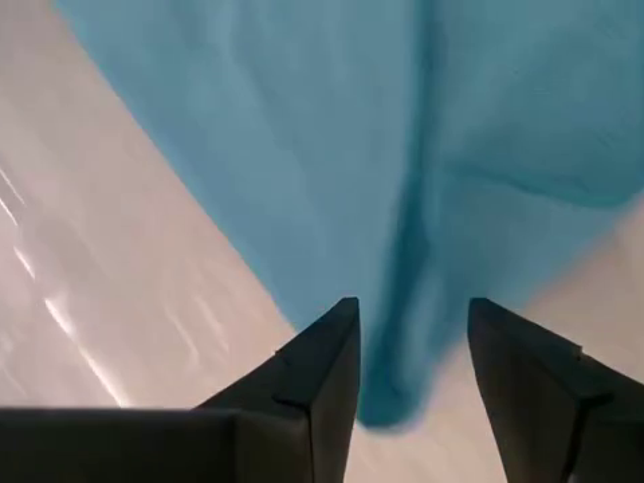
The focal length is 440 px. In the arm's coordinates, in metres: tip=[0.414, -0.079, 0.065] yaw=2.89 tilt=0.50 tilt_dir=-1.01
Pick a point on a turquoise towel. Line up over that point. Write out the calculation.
Turquoise towel: pixel (407, 141)
Spot straight below the gripper: (470, 291)
Error right in the image ≈ -0.025 m
Error up in the image ≈ 0.061 m
Image right, in the arm's axes = (cos(yaw), sin(yaw)) = (cos(2.89), sin(2.89)) = (-0.969, 0.249)
Image up, in the arm's axes = (-sin(yaw), cos(yaw)) = (-0.249, -0.969)
Move = error right × image right + error up × image up = -0.025 × (-0.969, 0.249) + 0.061 × (-0.249, -0.969) = (0.009, -0.065) m
New position = tip + move = (0.414, -0.079) + (0.009, -0.065) = (0.423, -0.144) m
Length of the move = √(0.009² + (-0.065)²) = 0.066 m
Lined up already (within 0.02 m)? 0.066 ≥ 0.02, so no
